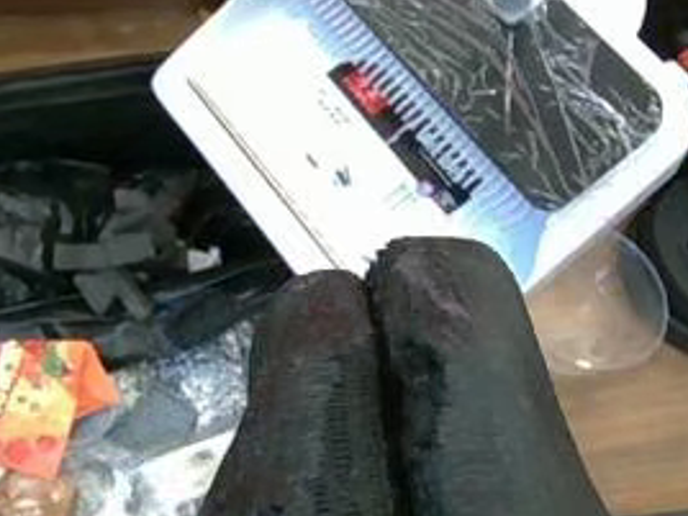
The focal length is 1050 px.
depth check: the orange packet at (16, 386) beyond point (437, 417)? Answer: yes
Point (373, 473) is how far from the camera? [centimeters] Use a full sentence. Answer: The estimated depth of point (373, 473) from the camera is 7.2 centimeters.
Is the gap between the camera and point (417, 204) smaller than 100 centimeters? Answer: yes
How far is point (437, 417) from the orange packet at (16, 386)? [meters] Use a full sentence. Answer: The distance of point (437, 417) from the orange packet at (16, 386) is about 0.685 meters.
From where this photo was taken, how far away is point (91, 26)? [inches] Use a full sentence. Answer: Point (91, 26) has a depth from the camera of 41.2 inches.
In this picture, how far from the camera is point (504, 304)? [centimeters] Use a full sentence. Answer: The camera sees point (504, 304) at a depth of 8.7 centimeters.
